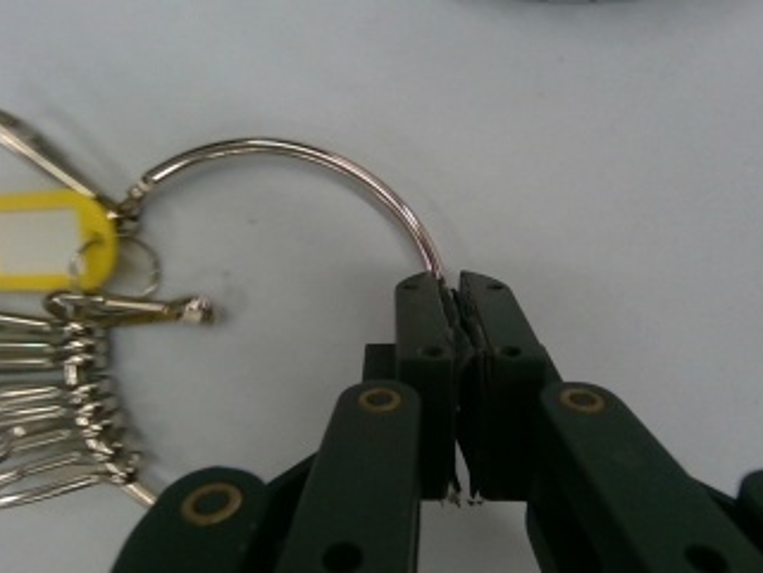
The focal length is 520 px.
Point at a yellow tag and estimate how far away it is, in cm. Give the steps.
Pixel: (20, 235)
Opposite edges: (28, 193), (33, 289)
Size in the image = √((33 - 28)² + (289 - 193)²) = 96 px
Physical size ≈ 2.1 cm
Distance = focal length · physical size / size in the image = 520 · 2.1 / 96 = 11.4 cm
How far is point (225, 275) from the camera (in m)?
0.118
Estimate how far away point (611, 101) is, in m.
0.108
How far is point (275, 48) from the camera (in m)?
0.112
